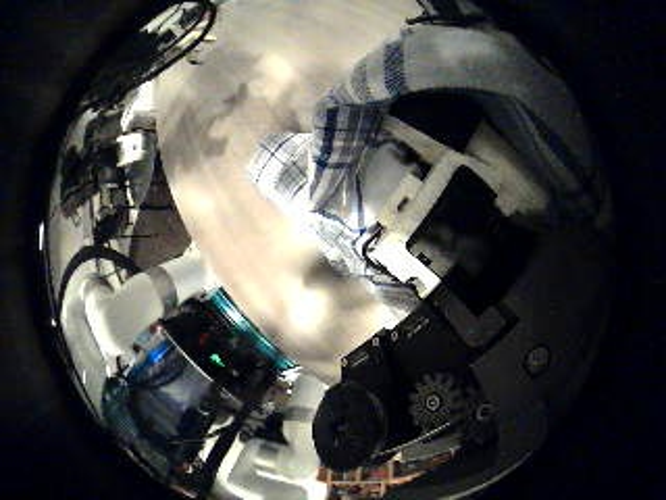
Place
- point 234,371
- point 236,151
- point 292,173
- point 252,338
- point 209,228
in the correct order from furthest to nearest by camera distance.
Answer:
1. point 252,338
2. point 234,371
3. point 209,228
4. point 236,151
5. point 292,173

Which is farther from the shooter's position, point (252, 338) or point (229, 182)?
point (252, 338)

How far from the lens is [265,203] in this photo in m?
0.199

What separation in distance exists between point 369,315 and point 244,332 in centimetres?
37.7

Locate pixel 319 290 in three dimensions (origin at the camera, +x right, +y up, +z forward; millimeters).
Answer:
(-11, -64, 221)

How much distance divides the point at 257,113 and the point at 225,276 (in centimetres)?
25.9

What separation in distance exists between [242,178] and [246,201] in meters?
0.034

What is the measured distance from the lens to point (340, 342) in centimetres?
24.2

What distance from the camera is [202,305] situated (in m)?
0.369

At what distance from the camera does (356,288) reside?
0.700ft

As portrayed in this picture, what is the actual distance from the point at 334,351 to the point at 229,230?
0.268 m

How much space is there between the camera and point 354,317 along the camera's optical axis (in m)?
0.226

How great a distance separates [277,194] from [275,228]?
6.1 cm

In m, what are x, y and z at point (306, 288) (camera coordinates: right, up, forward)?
(-0.030, -0.062, 0.222)

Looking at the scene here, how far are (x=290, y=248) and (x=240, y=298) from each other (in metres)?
0.138

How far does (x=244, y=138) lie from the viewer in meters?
0.179

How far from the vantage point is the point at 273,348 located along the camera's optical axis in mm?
387

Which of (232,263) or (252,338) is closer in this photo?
(232,263)

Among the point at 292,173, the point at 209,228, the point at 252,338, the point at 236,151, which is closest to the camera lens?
the point at 292,173

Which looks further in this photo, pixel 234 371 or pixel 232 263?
pixel 234 371

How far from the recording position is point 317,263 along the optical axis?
211 mm

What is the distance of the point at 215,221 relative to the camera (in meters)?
0.215

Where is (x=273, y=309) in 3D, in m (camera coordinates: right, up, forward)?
(-0.088, -0.104, 0.240)
